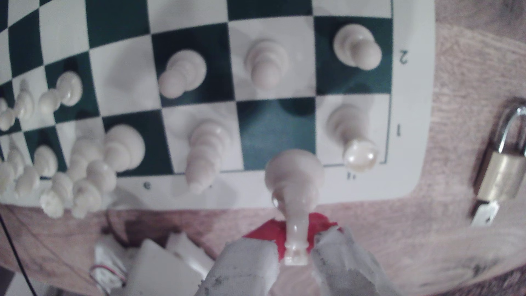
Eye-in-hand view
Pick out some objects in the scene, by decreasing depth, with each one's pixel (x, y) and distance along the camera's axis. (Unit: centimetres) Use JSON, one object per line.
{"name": "brass padlock", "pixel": [502, 172], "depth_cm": 16.1}
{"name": "white plastic part", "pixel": [45, 161], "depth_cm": 16.0}
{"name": "white plastic part", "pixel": [15, 158], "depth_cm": 15.9}
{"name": "white plastic part", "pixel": [125, 147], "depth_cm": 15.2}
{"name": "white chess pawn", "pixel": [209, 141], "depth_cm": 14.8}
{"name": "white chess pawn", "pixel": [348, 125], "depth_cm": 14.4}
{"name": "white plastic part", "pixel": [23, 108], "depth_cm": 14.3}
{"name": "green white chessboard", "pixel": [119, 50], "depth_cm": 14.1}
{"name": "white plastic part", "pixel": [29, 181], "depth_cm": 14.0}
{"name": "white chess pawn", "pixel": [68, 91], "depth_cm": 14.0}
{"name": "white chess pawn", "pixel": [186, 70], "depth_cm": 13.3}
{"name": "white plastic part", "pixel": [98, 172], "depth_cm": 12.9}
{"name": "white chess pawn", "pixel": [53, 200], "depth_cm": 12.3}
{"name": "white plastic part", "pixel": [267, 62], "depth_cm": 12.2}
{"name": "white plastic part", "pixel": [354, 45], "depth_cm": 12.0}
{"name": "white plastic part", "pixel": [87, 198], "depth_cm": 11.9}
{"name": "white chess pawn", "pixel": [294, 178], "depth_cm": 11.5}

